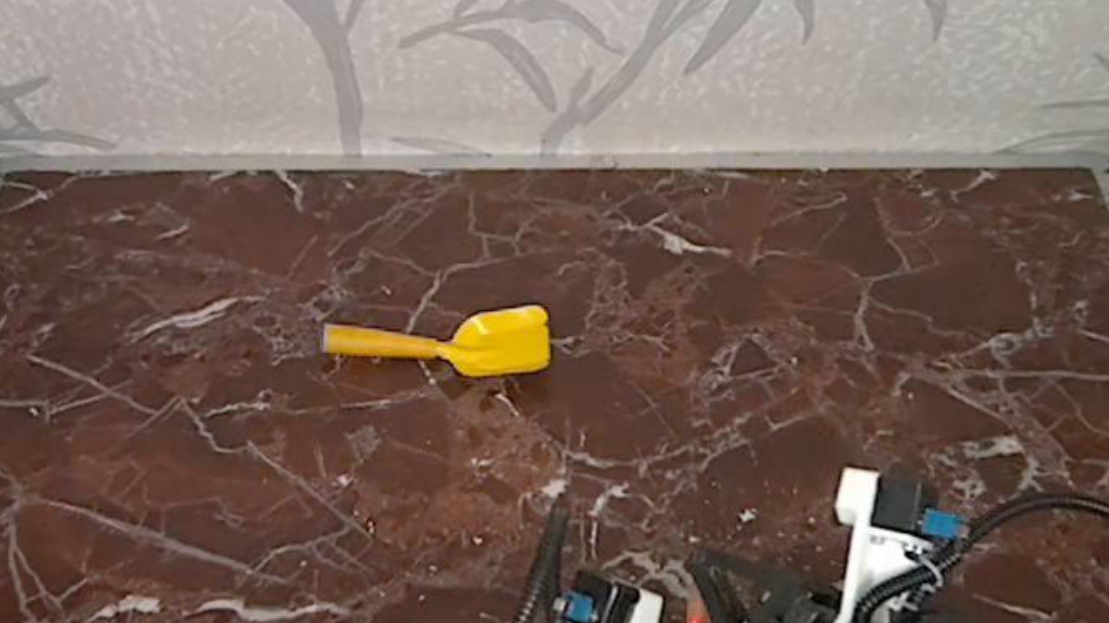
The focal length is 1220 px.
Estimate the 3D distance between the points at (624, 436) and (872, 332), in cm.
25.5
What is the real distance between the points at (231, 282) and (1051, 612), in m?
0.754
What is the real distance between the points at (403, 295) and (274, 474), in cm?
21.7
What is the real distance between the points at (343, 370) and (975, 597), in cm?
55.0
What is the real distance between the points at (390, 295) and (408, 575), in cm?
28.3
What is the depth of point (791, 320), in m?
1.118
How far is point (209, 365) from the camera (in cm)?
108.8
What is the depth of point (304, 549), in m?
0.971
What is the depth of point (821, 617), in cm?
64.9
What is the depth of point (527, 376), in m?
1.077
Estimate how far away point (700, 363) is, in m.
1.086
